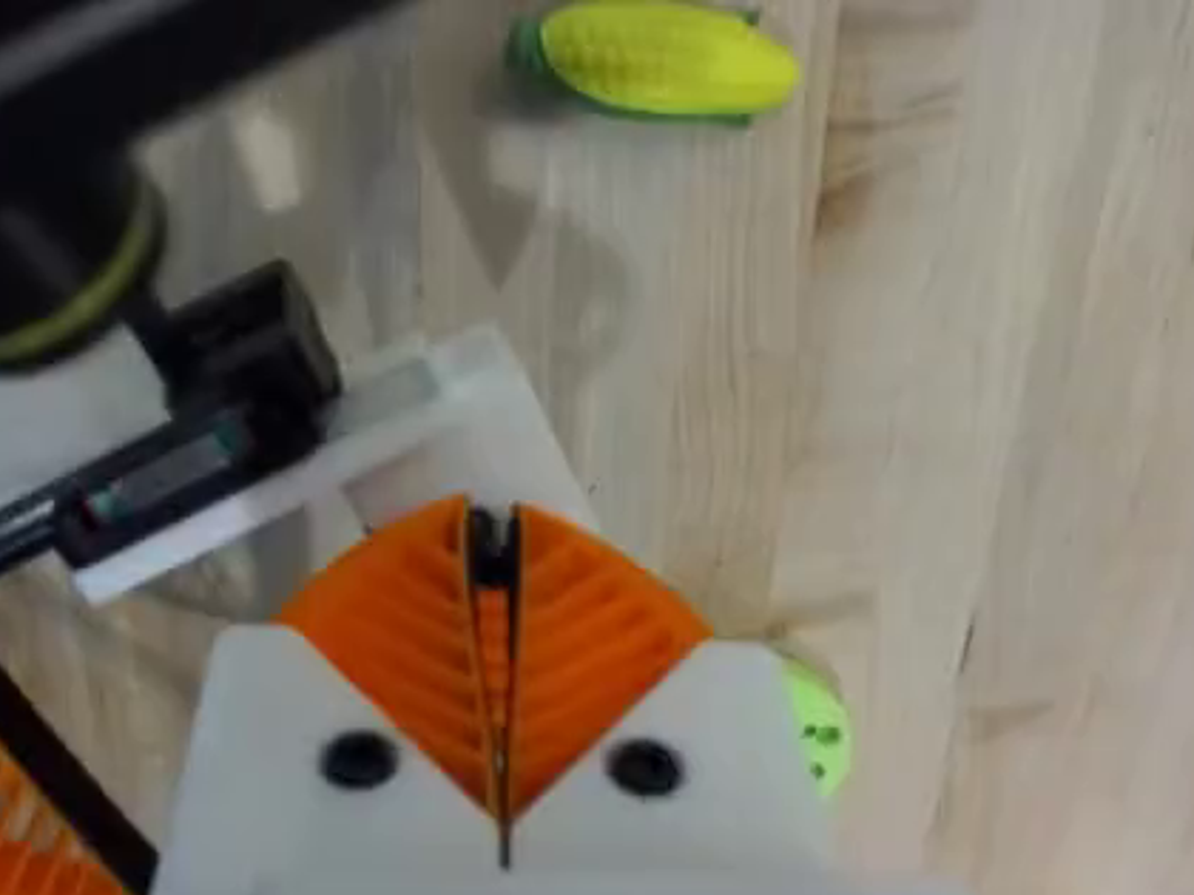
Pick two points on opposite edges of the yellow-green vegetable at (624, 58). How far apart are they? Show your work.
Actual size ≈ 8.9 cm
Opposite edges: (504, 54), (796, 66)
Apparent size = √((796 - 504)² + (66 - 54)²) = 292 px
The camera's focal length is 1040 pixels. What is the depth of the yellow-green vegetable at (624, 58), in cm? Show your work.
Depth = focal length · actual size / apparent size = 1040 · 8.9 / 292 = 31.7 cm
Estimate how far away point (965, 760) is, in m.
0.462
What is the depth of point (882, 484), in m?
0.401
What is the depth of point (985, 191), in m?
0.359
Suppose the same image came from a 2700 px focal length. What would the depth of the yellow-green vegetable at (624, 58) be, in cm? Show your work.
Depth = focal length · actual size / apparent size = 2700 · 8.9 / 292 = 82.3 cm
